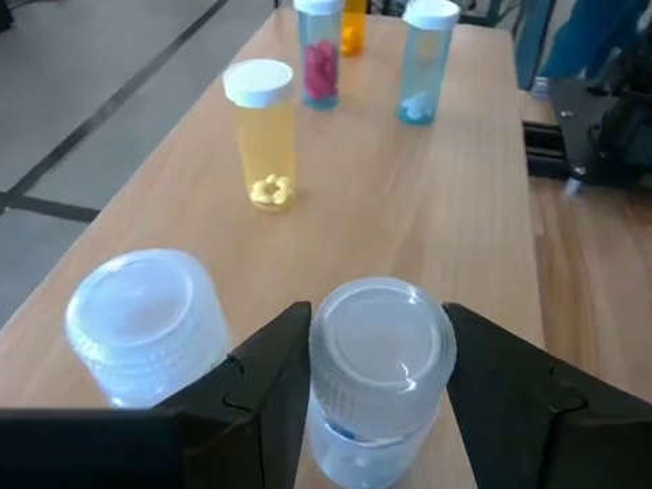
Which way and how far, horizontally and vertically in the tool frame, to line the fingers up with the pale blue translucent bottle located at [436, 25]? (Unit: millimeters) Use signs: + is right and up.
(36, 86)
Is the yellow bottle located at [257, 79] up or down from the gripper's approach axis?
up
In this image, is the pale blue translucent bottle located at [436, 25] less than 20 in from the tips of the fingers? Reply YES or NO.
YES
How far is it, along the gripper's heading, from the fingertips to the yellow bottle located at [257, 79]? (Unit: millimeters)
83
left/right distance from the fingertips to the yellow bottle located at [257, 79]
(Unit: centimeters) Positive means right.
-4.3
